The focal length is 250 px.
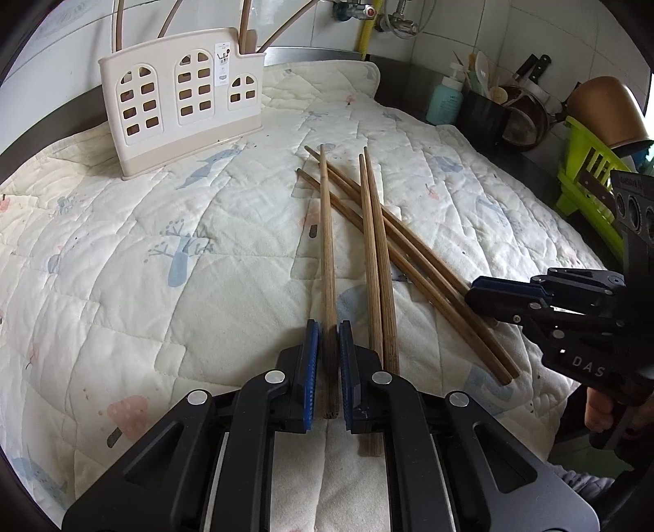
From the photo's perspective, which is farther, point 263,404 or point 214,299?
point 214,299

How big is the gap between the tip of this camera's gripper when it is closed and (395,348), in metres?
0.04

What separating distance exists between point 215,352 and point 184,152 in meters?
0.23

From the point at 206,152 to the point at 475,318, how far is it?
0.972ft

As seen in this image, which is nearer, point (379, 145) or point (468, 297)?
point (468, 297)

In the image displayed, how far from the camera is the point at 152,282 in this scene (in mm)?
127

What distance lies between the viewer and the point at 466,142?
361mm

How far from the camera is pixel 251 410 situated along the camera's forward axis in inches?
2.47

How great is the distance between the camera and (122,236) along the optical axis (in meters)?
0.15

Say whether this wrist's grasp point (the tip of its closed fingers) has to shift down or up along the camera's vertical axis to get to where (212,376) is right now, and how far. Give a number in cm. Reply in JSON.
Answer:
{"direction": "down", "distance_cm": 1.8}

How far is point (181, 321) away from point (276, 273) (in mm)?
62

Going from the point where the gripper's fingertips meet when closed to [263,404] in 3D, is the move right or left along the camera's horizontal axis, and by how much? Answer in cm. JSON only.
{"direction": "left", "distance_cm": 2.0}

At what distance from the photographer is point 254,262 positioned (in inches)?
5.83

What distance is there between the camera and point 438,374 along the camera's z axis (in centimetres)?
11.7

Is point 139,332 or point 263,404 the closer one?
point 263,404

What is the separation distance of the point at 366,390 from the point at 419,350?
6.2 centimetres

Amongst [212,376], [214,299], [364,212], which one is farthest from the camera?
[364,212]

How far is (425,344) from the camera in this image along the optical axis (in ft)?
0.42

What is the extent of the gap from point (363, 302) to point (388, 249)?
46 millimetres

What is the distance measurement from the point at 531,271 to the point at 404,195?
14.3 cm

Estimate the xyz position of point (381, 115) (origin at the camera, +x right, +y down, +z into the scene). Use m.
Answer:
(0.095, -0.270, 0.392)

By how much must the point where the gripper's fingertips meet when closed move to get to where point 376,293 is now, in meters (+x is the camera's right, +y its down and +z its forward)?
(0.026, -0.019, 0.005)

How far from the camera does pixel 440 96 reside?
40.8 cm

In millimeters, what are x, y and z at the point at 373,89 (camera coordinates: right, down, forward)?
(95, -378, 443)

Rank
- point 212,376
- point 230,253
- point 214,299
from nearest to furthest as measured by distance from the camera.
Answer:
point 212,376 → point 214,299 → point 230,253

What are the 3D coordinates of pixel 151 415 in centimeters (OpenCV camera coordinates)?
(-8.5, 7.2, 8.1)

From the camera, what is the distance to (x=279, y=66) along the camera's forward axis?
0.29 metres
